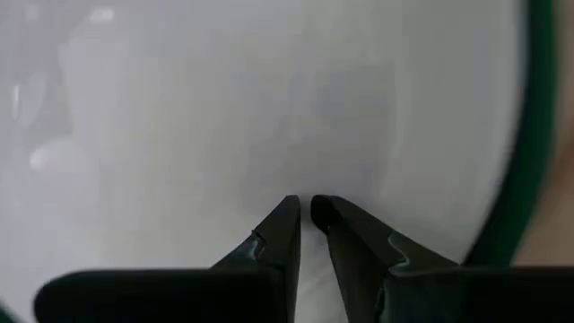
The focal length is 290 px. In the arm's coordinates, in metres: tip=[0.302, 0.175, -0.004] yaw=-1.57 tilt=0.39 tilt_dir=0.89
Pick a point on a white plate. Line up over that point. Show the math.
White plate: pixel (195, 108)
Going straight down, the gripper lands at: (314, 208)
Error right in the image ≈ -0.046 m
Error up in the image ≈ 0.038 m
Image right, in the arm's axes = (cos(yaw), sin(yaw)) = (cos(-1.57), sin(-1.57)) = (0.001, -1.000)
Image up, in the arm's axes = (-sin(yaw), cos(yaw)) = (1.000, 0.001)
Move = error right × image right + error up × image up = -0.046 × (0.001, -1.000) + 0.038 × (1.000, 0.001) = (0.038, 0.046) m
New position = tip + move = (0.302, 0.175) + (0.038, 0.046) = (0.340, 0.221) m
Length of the move = √(0.038² + 0.046²) = 0.060 m
Lined up before moving (within 0.02 m)? 0.060 ≥ 0.02, so no
